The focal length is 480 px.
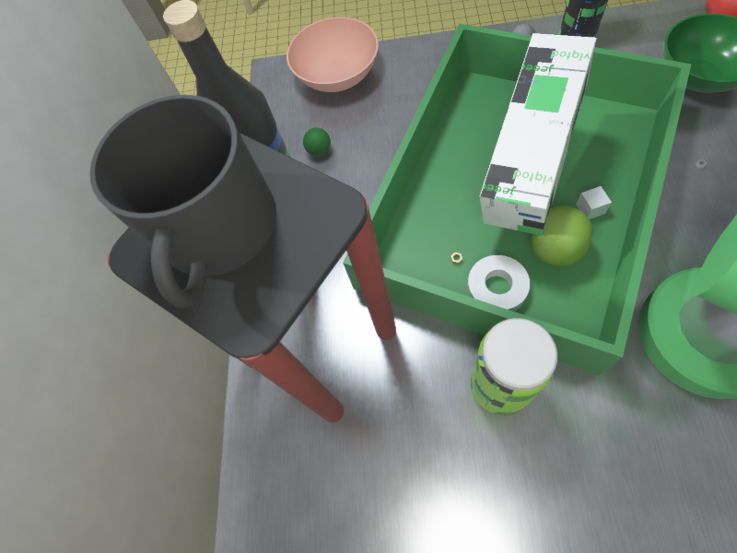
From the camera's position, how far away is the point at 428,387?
0.547 metres

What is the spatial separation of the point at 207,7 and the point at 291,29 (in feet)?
1.370

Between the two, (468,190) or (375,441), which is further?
(468,190)

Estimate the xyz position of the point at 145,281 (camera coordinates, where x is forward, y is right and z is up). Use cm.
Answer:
(33.0, -15.3, -0.3)

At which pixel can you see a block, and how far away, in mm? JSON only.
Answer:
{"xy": [593, 202], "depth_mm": 587}

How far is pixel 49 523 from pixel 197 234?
0.416 meters

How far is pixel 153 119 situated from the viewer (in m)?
0.303

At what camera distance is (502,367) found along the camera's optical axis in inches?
16.22

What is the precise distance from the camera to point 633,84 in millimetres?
643

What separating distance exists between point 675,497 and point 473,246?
336 mm

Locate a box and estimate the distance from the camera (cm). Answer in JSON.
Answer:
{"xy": [537, 133], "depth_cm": 50.6}

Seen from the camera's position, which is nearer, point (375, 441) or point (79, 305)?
point (375, 441)

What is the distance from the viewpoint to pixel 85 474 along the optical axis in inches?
21.63

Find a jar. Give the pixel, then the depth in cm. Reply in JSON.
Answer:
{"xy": [512, 366], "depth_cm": 41.1}

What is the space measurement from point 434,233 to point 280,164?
0.309 metres

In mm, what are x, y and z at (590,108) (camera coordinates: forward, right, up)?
(678, 312, 237)

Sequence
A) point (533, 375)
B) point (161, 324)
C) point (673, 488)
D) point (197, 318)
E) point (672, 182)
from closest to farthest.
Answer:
point (197, 318) < point (533, 375) < point (673, 488) < point (672, 182) < point (161, 324)

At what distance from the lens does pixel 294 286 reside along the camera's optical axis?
1.031 feet

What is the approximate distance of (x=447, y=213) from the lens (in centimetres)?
63.6

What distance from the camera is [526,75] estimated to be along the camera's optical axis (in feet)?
1.740
